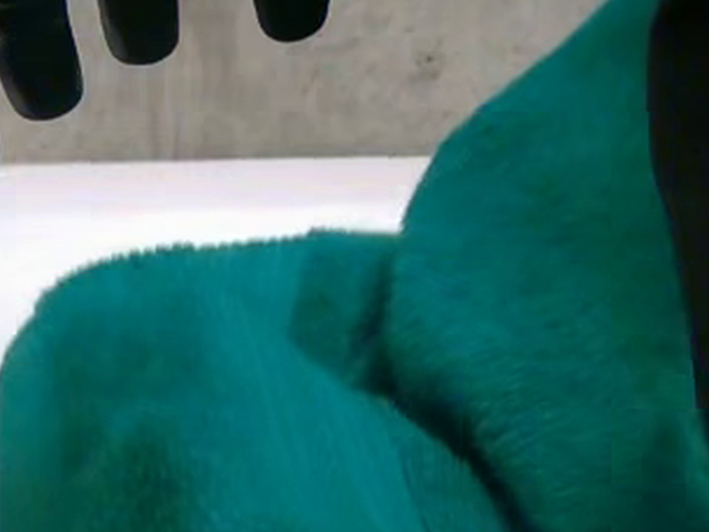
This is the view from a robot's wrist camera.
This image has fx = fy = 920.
- If I'm looking through this camera, how far away is point (382,214) (centimetres)?
- approx. 55.4 cm
- If I'm looking through this camera, how far away is point (582,12) (centimetres)?
- approx. 80.3 cm
- If I'm looking through this camera, how far away is point (254,70) (centimetres)?
- approx. 70.6 cm
- If I'm looking through this camera, how far away is point (294,121) (centimetres)?
- approx. 72.9 cm
- If I'm looking through this camera, how far away is point (63,124) (centimetres)?
- approx. 66.0 cm
- If I'm looking through this camera, how far away is point (191,114) (centimetres)?
- approx. 69.7 cm
- What's the z-distance of point (310,77) from the camera (centimetres)?
- approx. 72.5 cm
- dist point (294,121) to point (254,70) (centimetres)?
- approx. 5.0 cm
